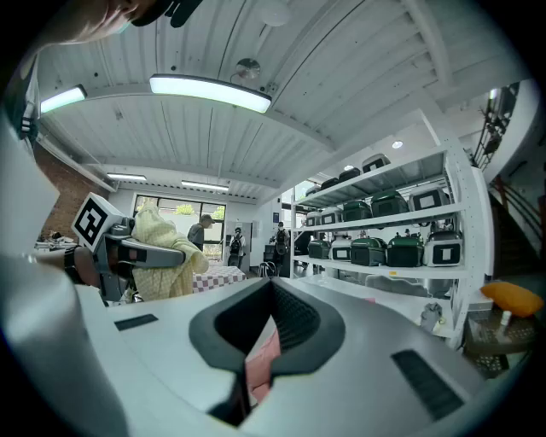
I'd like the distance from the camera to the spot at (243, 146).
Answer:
2.11 meters.
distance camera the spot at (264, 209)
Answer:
5.18 meters.
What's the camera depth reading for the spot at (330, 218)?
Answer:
1.54 meters.
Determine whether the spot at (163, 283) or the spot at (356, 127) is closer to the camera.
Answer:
The spot at (163, 283).
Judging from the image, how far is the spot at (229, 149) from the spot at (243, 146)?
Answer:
0.30 meters.
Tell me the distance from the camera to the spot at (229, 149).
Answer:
2.18 meters.
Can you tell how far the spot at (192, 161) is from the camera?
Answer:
2.45 meters.
